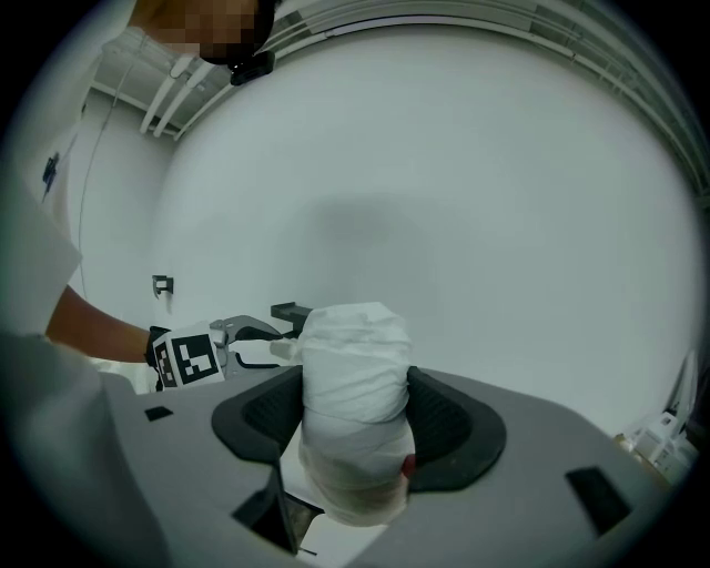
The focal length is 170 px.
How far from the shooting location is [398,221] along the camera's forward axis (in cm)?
33.2

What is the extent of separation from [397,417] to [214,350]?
0.724 feet

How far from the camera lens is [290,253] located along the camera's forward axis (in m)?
0.41

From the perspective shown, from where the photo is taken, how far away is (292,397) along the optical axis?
0.276 ft

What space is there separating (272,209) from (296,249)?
6.10 inches

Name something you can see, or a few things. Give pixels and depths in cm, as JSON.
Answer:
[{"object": "new roll", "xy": [356, 377], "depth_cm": 8.4}]

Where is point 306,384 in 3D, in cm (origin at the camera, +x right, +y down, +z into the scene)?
(-3.0, 6.3, 9.1)

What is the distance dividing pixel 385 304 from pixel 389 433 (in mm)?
271

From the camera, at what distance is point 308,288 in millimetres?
401

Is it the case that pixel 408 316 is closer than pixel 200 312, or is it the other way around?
pixel 408 316

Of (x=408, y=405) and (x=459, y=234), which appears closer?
(x=408, y=405)

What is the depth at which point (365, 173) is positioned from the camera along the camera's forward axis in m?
0.35

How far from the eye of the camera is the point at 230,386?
6.2 cm

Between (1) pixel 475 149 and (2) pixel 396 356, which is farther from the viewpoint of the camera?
(1) pixel 475 149

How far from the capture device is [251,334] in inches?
10.05

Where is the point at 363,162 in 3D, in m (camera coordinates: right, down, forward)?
(0.016, -0.281, 0.347)

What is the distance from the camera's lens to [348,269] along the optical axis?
368 mm

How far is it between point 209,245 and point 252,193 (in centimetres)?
31.0
